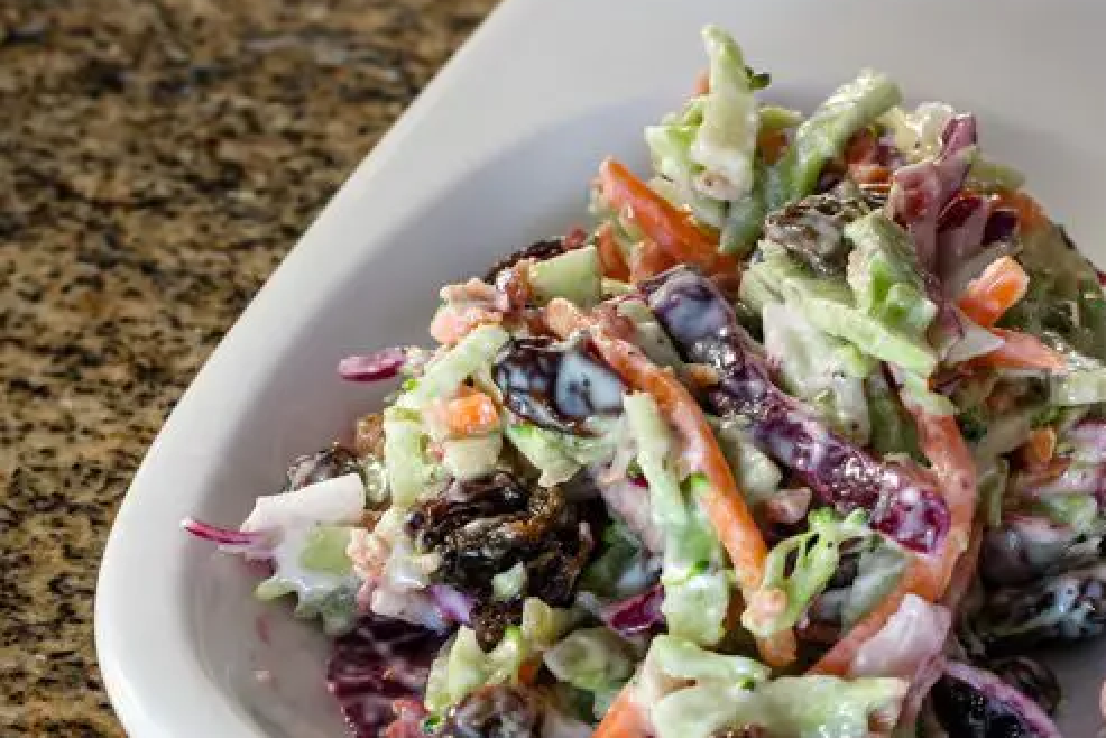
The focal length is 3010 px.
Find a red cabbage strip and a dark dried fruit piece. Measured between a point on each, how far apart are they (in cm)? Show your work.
Red cabbage strip: at (795, 420), depth ≈ 26.6 cm
Dark dried fruit piece: at (503, 537), depth ≈ 26.4 cm
Offset in the image plane ≈ 2.8 cm
Depth offset = 26.6 - 26.4 = 0.2 cm
Distance = sqrt(offset in the image plane^2 + depth offset^2) = sqrt(2.8^2 + 0.2^2) = 2.8 cm
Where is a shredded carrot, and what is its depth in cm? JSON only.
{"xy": [694, 454], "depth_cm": 26.3}
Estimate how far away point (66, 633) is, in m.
0.296
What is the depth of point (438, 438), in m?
0.272
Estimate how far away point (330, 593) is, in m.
0.272
